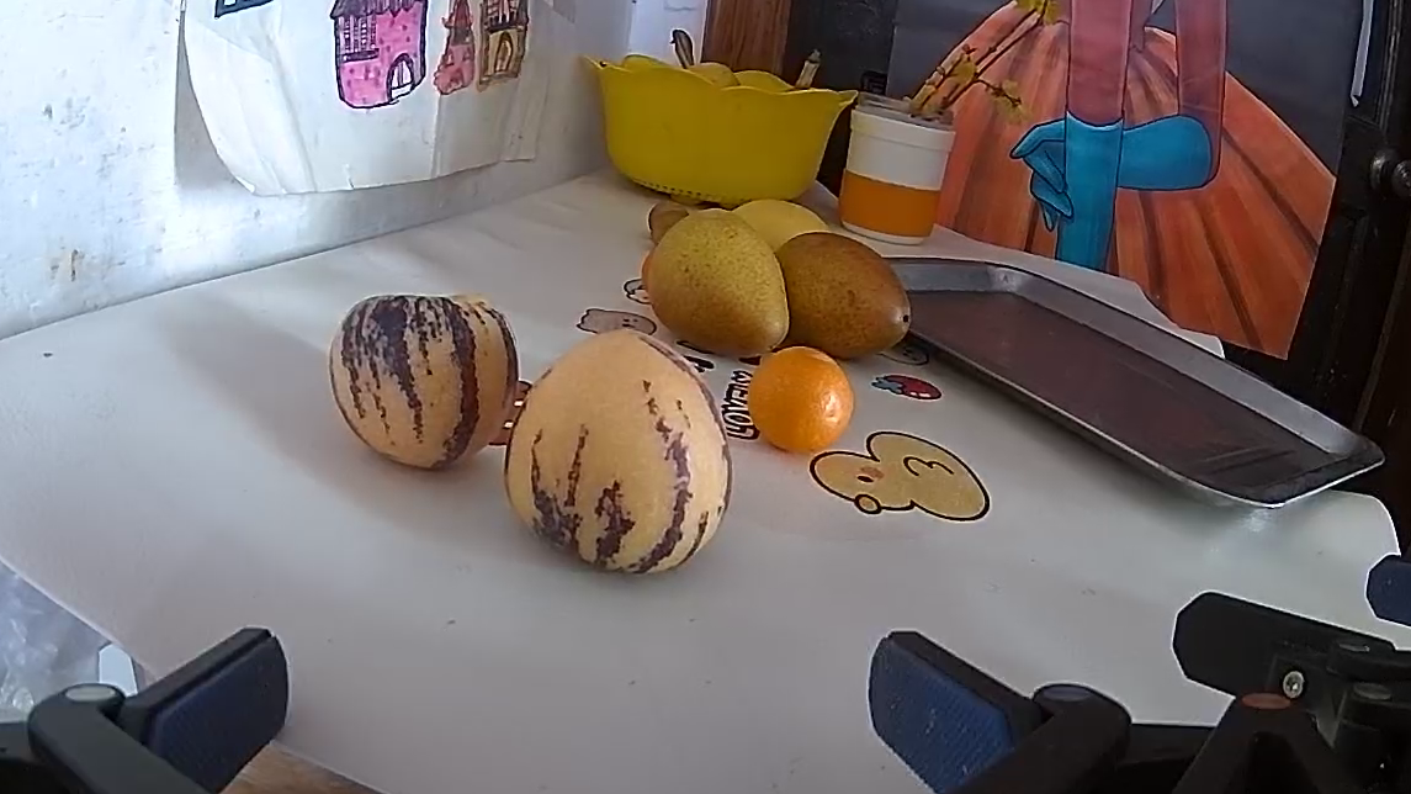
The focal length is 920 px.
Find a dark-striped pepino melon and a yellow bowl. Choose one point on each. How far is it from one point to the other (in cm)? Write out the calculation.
Dark-striped pepino melon: pixel (615, 472), depth ≈ 19.2 cm
Yellow bowl: pixel (683, 132), depth ≈ 62.4 cm
Difference in the image plane ≈ 22.3 cm
Depth difference = 62.4 − 19.2 = 43.2 cm
Straight-line distance = √(difference in the image plane² + depth difference²) = √(22.3² + 43.2²) = 48.6 cm
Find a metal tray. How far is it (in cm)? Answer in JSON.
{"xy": [1135, 388], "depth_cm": 39.5}
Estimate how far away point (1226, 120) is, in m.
0.82
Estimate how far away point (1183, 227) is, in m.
0.88
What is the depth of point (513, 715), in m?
0.16
